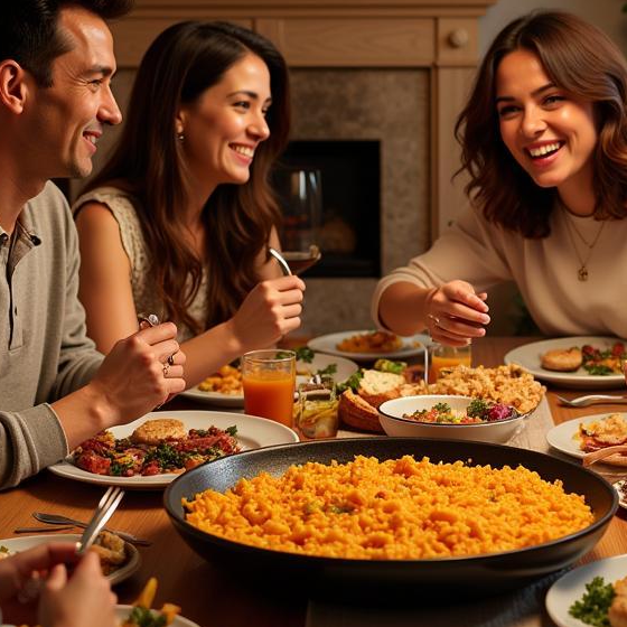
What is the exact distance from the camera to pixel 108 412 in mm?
1931

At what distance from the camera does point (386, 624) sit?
139 cm

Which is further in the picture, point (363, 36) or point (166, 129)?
point (363, 36)

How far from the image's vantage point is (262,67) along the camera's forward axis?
3.00 m

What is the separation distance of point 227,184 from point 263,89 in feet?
0.78

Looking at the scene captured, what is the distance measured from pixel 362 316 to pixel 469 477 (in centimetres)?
391

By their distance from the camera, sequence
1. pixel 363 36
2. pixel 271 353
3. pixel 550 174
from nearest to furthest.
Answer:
pixel 271 353 < pixel 550 174 < pixel 363 36

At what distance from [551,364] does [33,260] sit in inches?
38.2

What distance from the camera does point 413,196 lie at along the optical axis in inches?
216

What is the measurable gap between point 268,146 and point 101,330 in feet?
2.48

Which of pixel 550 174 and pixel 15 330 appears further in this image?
pixel 550 174

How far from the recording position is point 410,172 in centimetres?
547

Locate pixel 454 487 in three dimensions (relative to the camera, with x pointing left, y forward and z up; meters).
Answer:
(-0.17, 1.64, -0.22)

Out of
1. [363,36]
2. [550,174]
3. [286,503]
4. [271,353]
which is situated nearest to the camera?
[286,503]

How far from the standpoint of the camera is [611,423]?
2054 mm

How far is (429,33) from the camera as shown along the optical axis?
528 cm

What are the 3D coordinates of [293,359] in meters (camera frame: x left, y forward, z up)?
(0.03, 2.09, -0.07)

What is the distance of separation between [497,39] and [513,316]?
241 cm

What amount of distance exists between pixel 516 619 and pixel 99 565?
0.44 metres

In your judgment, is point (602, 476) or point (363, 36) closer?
point (602, 476)

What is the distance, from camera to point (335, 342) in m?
2.80

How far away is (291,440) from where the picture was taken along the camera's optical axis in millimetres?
1987

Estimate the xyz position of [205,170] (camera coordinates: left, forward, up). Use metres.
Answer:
(0.24, 2.97, 0.32)
